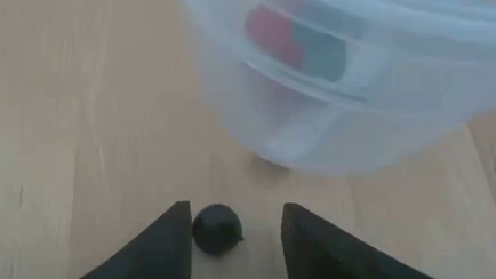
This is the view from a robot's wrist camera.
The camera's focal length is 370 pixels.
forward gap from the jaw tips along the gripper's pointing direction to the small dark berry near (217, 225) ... 6 mm
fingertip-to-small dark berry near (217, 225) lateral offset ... 6 mm to the left
